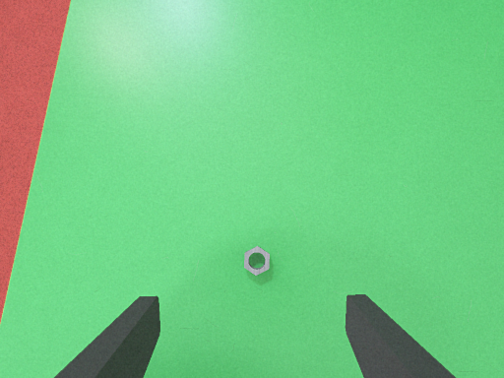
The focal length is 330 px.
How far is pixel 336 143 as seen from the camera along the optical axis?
0.23 metres

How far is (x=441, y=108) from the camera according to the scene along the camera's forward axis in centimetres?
22.8

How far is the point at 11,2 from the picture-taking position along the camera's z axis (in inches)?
45.14

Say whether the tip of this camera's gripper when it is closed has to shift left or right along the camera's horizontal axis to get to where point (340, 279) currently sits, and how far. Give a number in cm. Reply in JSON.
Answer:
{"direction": "right", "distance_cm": 5.8}

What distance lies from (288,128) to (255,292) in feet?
0.37

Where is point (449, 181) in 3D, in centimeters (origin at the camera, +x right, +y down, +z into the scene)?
(13.3, -0.5, 22.2)

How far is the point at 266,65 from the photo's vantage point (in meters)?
0.23

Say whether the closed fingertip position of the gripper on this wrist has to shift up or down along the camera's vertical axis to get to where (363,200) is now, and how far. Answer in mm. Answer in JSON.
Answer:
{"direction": "up", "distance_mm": 42}

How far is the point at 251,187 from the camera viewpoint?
0.23m

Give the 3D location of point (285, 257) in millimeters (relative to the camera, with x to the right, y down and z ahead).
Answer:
(23, 46, 218)

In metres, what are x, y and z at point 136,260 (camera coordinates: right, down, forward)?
(-0.078, 0.048, 0.221)

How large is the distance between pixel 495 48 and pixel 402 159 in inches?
4.14

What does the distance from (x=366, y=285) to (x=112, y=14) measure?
26.3 cm

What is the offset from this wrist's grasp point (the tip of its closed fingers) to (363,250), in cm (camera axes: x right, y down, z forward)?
(7.4, -0.9, 8.7)

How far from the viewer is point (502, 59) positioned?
0.757 feet

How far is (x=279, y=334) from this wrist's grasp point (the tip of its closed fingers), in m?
0.10

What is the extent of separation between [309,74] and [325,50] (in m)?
0.02

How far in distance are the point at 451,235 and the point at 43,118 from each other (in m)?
1.24

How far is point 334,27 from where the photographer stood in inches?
9.32

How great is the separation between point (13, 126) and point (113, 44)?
110.6 centimetres

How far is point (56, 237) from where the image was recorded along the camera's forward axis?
22.4cm

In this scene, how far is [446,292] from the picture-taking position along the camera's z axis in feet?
0.70
